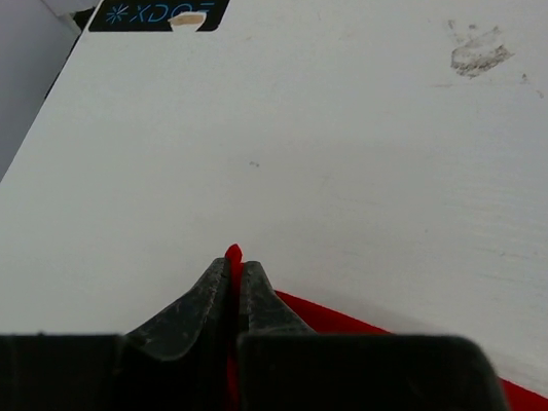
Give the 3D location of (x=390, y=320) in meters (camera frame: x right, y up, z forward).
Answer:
(0.047, -0.047, 0.164)

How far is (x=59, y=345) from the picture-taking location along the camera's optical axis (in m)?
0.033

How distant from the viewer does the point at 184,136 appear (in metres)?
0.232

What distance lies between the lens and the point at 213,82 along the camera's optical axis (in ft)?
0.803

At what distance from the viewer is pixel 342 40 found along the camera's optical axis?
0.766 feet

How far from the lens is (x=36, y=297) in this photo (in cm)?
21.0

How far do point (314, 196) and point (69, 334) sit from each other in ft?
0.465

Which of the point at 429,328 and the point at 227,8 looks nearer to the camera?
the point at 429,328

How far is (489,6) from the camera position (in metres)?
0.219

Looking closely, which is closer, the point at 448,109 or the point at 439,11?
the point at 448,109

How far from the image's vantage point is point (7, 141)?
30.8 cm

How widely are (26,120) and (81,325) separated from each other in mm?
209

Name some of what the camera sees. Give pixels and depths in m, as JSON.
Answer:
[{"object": "bare white table", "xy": [323, 128], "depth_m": 0.211}, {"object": "black label", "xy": [162, 13], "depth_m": 0.286}]

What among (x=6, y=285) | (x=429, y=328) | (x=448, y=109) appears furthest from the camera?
(x=6, y=285)

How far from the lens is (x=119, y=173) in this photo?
23.3cm

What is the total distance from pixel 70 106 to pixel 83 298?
0.139m

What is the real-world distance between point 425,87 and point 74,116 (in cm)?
21.6

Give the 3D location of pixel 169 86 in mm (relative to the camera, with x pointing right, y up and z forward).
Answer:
(-66, 74, 253)
